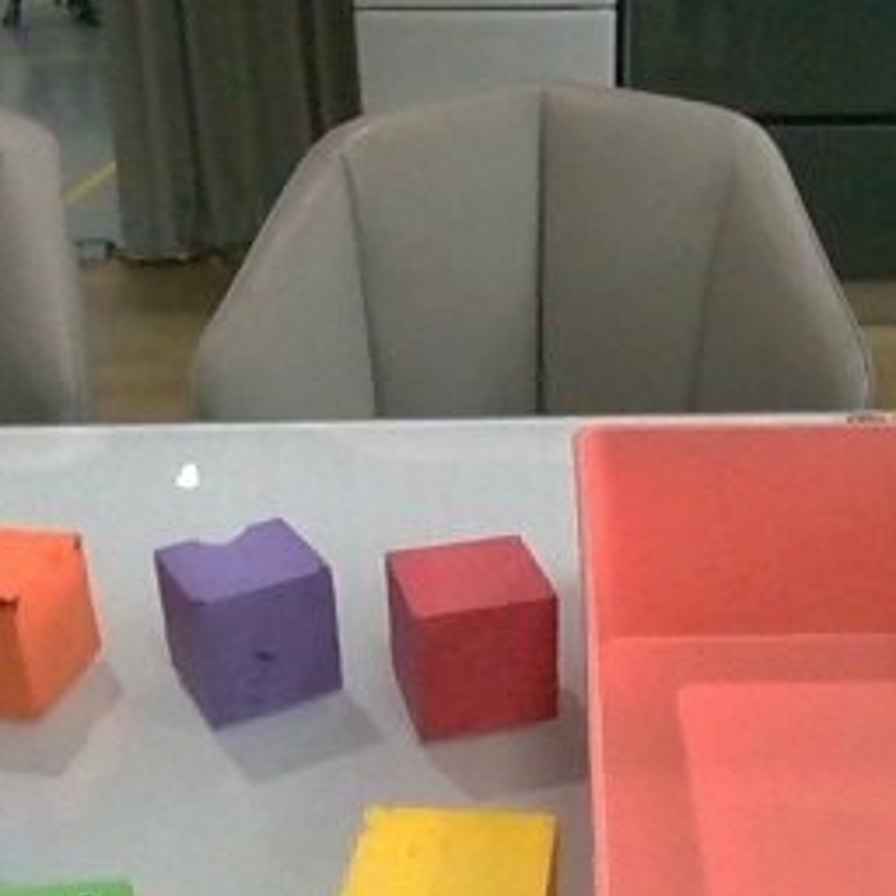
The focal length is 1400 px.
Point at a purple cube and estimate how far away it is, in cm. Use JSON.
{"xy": [253, 596], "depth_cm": 57.0}
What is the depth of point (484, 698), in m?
0.58
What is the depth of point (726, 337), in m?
1.04
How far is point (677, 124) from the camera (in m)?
1.06
